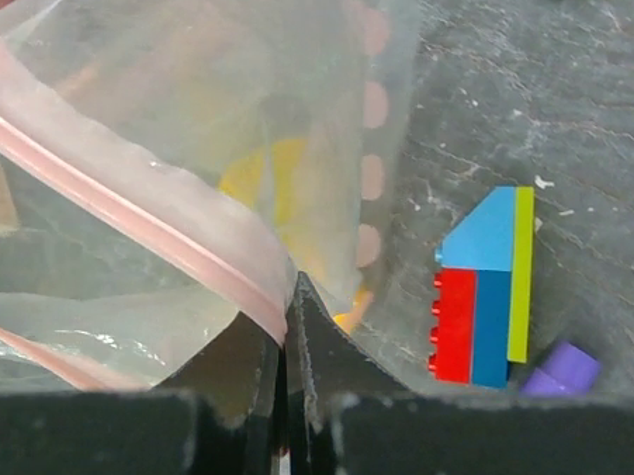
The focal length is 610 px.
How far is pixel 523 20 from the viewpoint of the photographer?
380 mm

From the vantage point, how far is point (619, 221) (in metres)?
0.354

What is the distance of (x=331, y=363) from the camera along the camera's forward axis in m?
0.090

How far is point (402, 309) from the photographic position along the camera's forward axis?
388 millimetres

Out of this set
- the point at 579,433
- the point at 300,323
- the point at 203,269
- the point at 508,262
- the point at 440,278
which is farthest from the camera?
the point at 440,278

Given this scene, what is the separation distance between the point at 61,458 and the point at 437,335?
1.085 ft

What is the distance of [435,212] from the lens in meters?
0.386

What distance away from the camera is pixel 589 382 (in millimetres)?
333

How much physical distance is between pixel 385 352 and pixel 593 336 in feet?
0.394

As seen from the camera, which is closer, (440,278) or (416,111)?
(440,278)

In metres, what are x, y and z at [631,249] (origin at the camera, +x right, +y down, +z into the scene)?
(0.177, 0.007, 0.351)

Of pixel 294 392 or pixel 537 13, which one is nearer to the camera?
pixel 294 392

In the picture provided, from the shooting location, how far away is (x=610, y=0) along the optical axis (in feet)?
1.198

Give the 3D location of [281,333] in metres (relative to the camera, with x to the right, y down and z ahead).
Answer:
(-0.006, 0.016, 0.105)

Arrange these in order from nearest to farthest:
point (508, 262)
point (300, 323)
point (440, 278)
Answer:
point (300, 323)
point (508, 262)
point (440, 278)

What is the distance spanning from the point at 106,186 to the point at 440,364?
0.967ft

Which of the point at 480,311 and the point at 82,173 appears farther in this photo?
the point at 480,311

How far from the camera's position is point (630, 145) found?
13.99 inches

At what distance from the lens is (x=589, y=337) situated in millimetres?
354

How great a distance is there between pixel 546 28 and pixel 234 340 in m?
0.347

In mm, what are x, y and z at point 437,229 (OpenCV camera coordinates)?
(75, -5, 385)

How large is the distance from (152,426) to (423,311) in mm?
360

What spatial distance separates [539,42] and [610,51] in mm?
41
